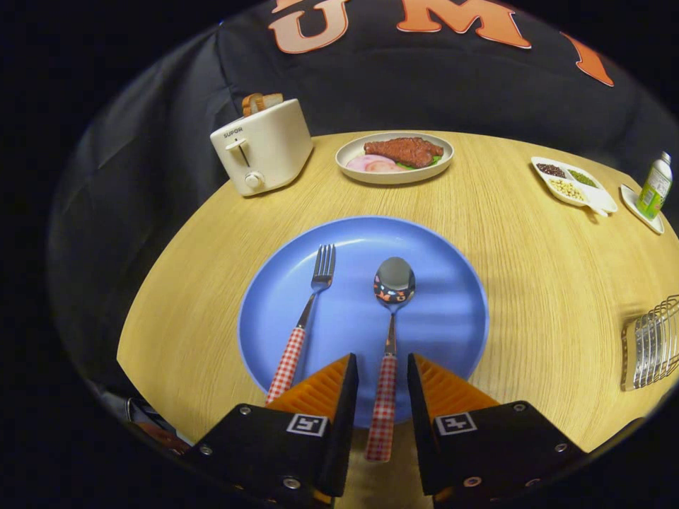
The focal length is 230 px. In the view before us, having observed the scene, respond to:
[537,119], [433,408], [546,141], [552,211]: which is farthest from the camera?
[546,141]

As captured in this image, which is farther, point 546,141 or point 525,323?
point 546,141

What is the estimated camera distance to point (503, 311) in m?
0.165

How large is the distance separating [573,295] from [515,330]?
90 mm

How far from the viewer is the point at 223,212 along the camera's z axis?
422mm

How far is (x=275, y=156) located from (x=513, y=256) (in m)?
0.388

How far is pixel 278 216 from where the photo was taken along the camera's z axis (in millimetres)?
354

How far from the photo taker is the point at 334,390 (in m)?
0.100

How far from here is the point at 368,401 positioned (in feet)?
0.461

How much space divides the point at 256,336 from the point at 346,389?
0.126 m

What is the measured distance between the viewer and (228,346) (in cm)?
21.7

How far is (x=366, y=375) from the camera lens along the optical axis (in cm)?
16.1

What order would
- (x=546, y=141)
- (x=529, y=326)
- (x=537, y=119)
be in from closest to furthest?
1. (x=529, y=326)
2. (x=537, y=119)
3. (x=546, y=141)

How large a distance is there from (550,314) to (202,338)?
384 mm

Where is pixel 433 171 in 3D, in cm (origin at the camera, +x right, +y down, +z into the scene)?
(13.6, -14.6, 30.7)

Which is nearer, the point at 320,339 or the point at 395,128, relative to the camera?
the point at 320,339

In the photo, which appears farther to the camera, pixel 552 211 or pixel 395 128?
pixel 395 128

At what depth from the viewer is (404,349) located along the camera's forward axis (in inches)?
6.52

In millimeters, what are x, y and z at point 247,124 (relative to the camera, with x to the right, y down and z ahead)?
(-158, -234, 289)

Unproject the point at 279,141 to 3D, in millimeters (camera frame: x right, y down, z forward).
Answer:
(-110, -216, 337)

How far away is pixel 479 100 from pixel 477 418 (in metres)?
0.716

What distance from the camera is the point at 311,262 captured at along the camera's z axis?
0.250 meters

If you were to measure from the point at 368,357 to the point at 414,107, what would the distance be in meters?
0.691
